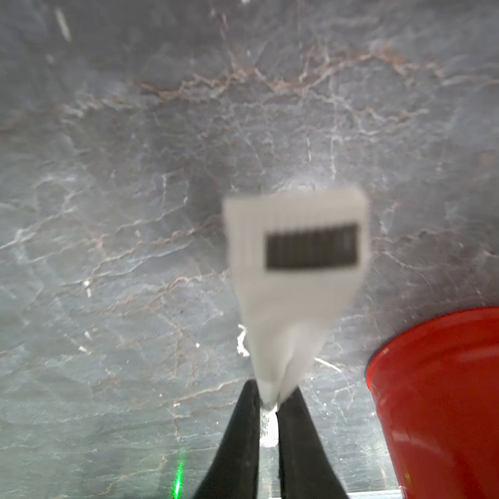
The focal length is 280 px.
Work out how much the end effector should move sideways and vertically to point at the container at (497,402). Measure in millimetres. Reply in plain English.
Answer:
Just 83 mm right and 8 mm down.
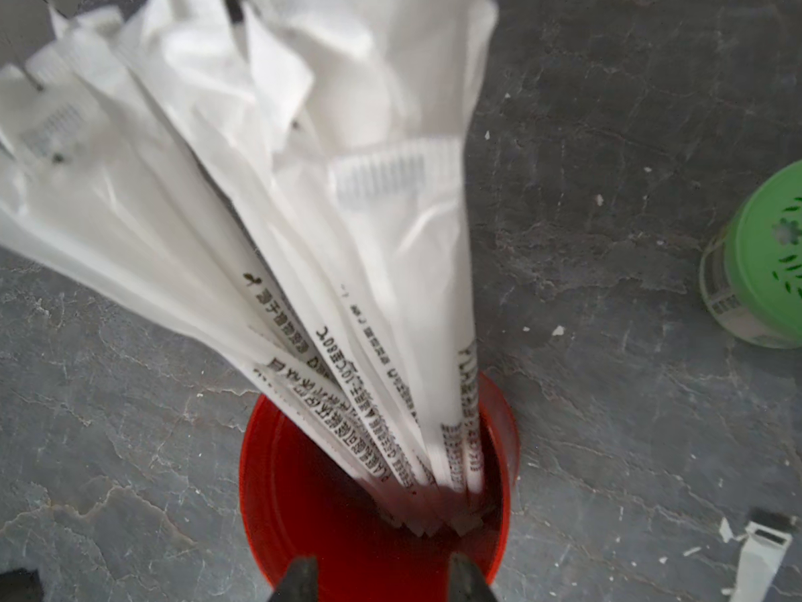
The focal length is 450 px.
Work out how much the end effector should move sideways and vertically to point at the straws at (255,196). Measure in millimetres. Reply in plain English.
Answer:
Just 22 mm left and 72 mm up.
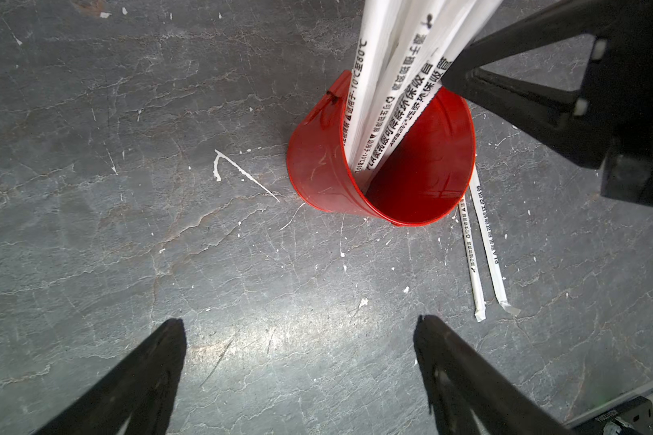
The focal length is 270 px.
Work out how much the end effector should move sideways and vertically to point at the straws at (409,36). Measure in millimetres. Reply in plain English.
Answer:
Just 41 mm right and 88 mm up.
